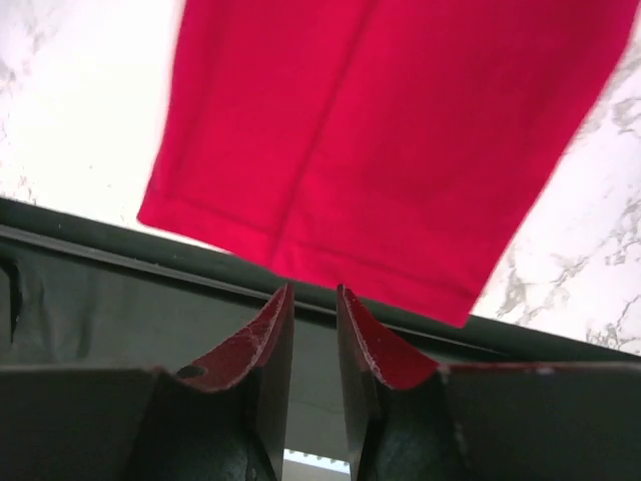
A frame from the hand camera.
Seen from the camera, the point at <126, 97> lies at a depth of 210mm.
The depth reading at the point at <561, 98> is 202mm.
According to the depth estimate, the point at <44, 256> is 248mm from the camera.
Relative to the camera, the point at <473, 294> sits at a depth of 243mm.
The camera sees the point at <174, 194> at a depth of 227mm.
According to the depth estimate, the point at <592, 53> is 194mm from the camera.
